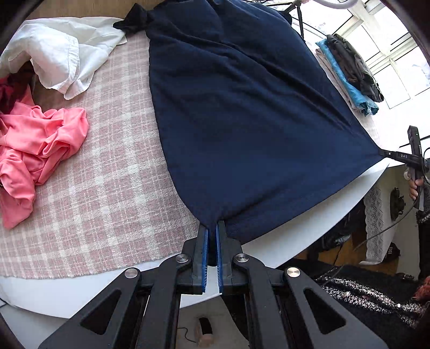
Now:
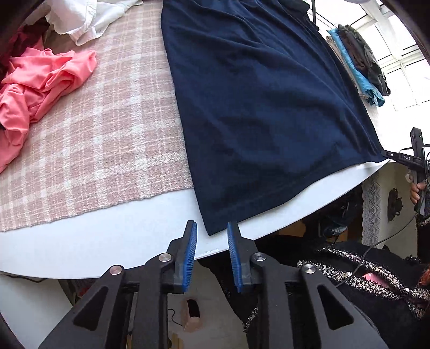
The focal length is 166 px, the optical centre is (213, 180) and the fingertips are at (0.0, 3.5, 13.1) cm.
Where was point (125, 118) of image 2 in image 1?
[127, 189]
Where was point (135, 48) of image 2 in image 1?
[124, 105]
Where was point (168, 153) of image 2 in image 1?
[170, 221]
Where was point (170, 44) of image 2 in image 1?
[158, 99]
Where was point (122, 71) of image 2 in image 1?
[115, 135]
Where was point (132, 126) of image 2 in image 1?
[134, 197]
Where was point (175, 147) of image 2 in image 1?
[176, 215]
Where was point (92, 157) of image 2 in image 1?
[103, 226]
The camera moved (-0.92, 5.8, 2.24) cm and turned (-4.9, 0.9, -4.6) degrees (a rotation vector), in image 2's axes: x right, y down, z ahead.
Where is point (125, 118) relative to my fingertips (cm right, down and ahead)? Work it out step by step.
In image 1: (127, 189)
Lens distortion: too large to triangulate
Depth ~ 16.2 cm
Right of the camera ~ -10.1 cm
Down from the camera ~ -7.2 cm
Offset = (right, down, depth) - fingertips = (-10.1, -7.2, 16.2) - (0.0, 3.5, 13.1) = (-10.1, -10.7, 3.1) cm
Between the fingers? no
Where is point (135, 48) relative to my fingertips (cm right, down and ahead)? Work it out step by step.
In image 1: (124, 105)
Lens distortion: too large to triangulate
Depth ~ 16.5 cm
Right of the camera ~ -11.6 cm
Down from the camera ~ -19.6 cm
Offset = (right, down, depth) - fingertips = (-11.6, -19.6, 16.5) - (0.0, 3.5, 13.1) = (-11.6, -23.1, 3.4) cm
Between the fingers? no
